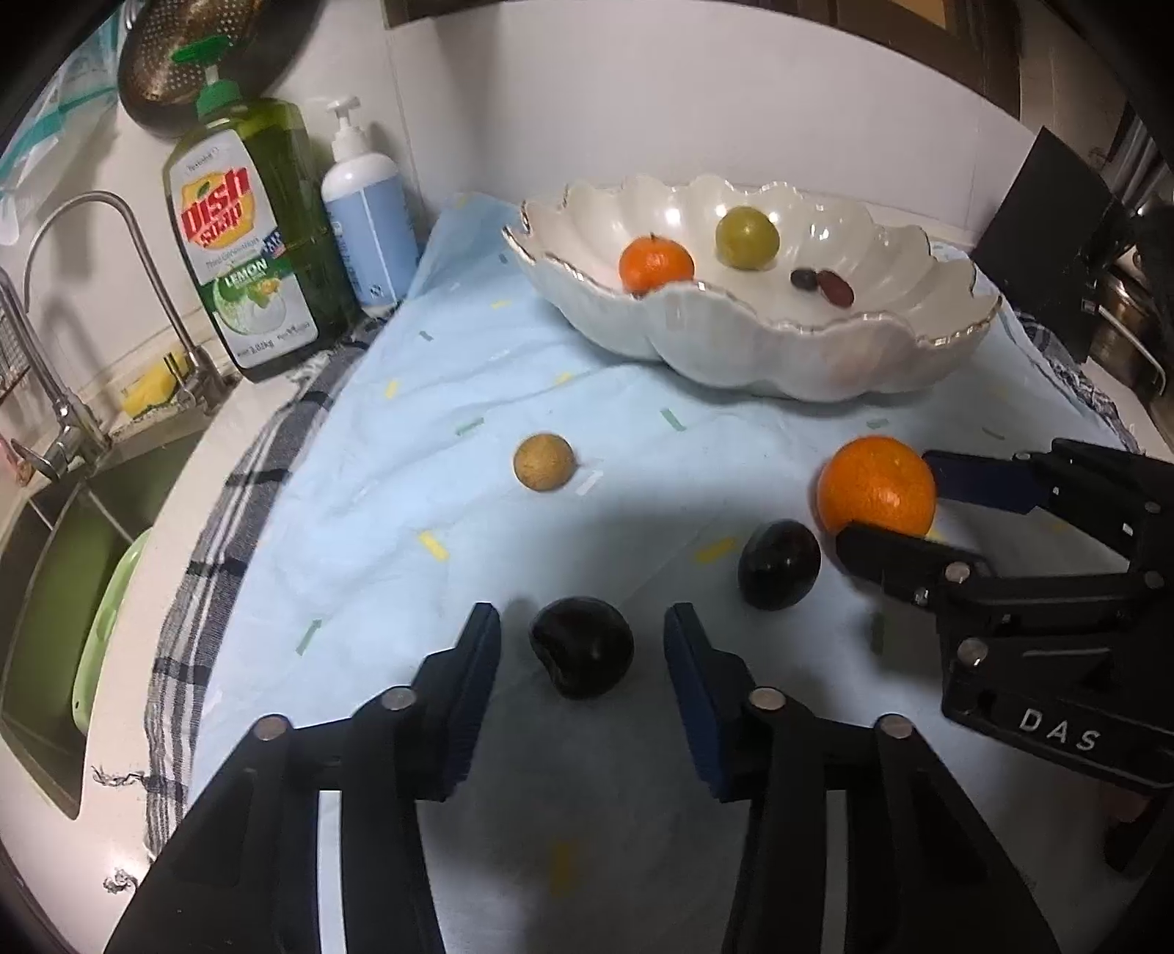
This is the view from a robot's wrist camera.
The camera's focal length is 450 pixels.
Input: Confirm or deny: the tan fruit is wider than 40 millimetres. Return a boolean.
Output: False
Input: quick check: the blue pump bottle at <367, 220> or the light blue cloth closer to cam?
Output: The light blue cloth.
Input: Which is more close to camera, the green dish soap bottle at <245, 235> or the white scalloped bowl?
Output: The white scalloped bowl.
